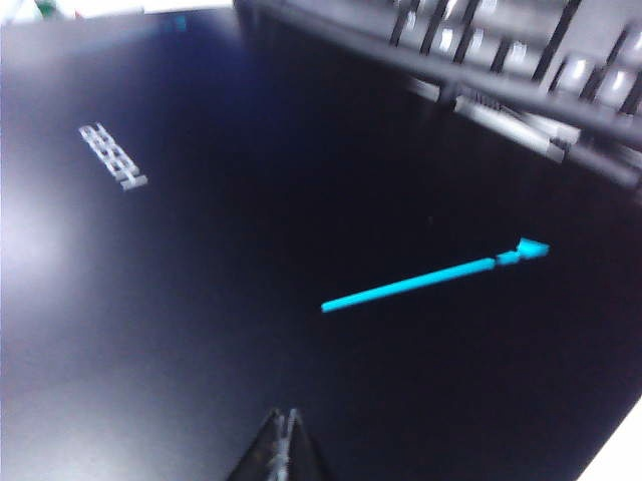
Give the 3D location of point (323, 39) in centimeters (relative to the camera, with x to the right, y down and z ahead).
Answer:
(-0.2, -14.1, 32.2)

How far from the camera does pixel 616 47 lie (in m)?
0.212

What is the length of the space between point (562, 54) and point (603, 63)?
2.0cm

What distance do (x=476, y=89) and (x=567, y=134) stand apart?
5.7cm

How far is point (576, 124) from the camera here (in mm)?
227

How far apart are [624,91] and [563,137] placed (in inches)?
1.24

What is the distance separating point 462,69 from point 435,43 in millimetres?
24

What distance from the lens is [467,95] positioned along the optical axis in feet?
0.848

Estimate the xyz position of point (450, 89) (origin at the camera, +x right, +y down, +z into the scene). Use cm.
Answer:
(7.2, -8.6, 26.5)

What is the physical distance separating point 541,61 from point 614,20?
35mm

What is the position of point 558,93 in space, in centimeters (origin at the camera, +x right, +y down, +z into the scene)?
(11.6, -7.3, 23.1)

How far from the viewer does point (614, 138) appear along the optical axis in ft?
0.709

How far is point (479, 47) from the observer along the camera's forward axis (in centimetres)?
25.3

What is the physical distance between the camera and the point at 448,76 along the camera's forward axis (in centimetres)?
26.8

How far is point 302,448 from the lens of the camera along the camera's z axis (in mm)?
81

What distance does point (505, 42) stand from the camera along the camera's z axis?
0.803 ft

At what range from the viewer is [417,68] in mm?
279
